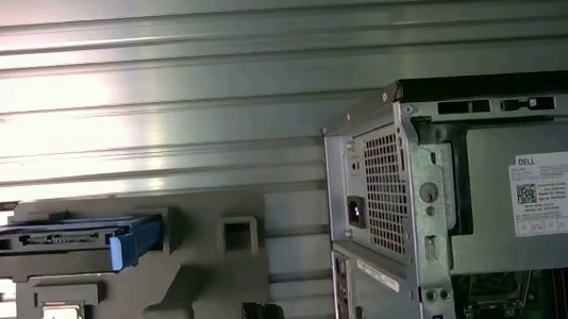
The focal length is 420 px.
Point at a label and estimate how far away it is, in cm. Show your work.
Location: (544, 194)
Opposite edges: (541, 153), (547, 234)
Span in pixels = sqrt((547 - 541)^2 + (234 - 153)^2) = 81 px
Real span: about 4.3 cm
Distance from the camera = focal length * real span / span in pixels = 420 * 4.3 / 81 = 22.3 cm
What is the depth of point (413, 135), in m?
0.206
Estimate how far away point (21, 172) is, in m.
0.372
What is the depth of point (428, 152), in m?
0.205
